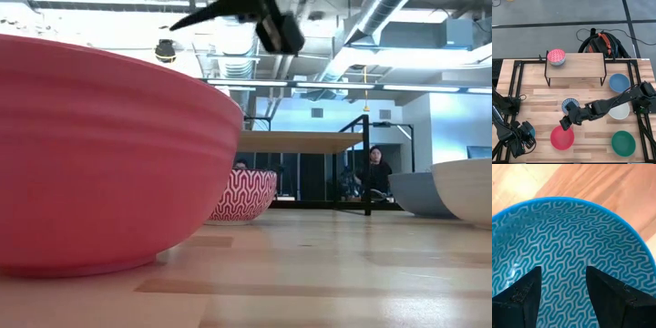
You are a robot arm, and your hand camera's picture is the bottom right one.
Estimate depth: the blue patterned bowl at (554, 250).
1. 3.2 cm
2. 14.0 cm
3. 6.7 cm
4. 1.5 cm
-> 2.
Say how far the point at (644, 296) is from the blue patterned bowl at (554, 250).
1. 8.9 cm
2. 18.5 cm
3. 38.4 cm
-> 1.
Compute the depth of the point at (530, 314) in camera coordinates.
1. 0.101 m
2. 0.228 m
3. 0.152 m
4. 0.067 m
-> 4.
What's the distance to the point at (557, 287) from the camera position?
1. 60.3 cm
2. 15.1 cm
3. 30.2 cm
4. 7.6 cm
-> 2.
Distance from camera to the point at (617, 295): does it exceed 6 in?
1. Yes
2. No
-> 2.
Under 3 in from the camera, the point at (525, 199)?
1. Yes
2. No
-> 2.
